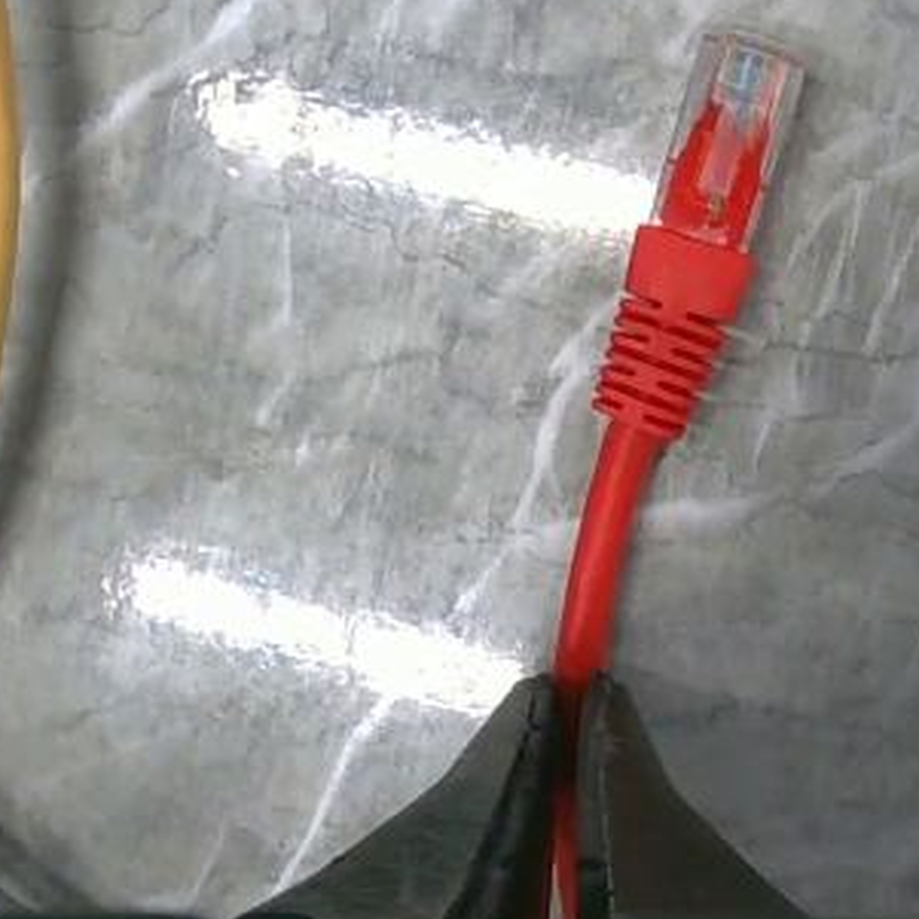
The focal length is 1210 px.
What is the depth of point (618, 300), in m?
0.142
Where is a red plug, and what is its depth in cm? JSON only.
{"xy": [688, 279], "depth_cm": 13.3}
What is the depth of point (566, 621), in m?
0.148
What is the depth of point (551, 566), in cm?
14.9
